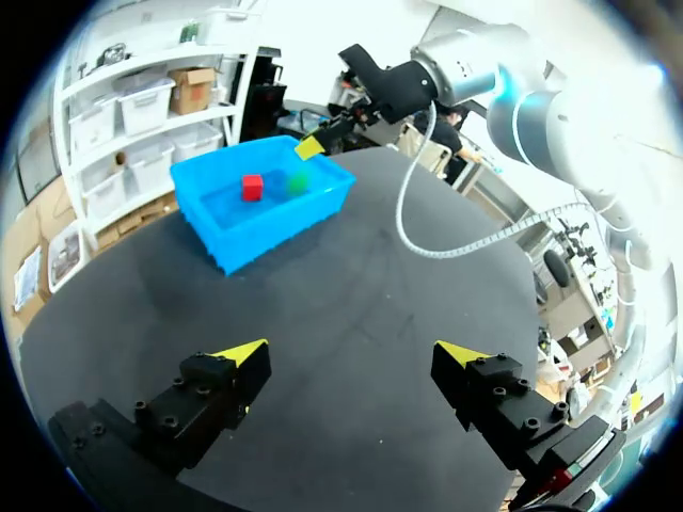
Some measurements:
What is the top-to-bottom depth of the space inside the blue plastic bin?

6.9 cm.

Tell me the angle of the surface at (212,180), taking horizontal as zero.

86°.

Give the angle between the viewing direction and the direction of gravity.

45°.

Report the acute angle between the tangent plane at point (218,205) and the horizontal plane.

2°.

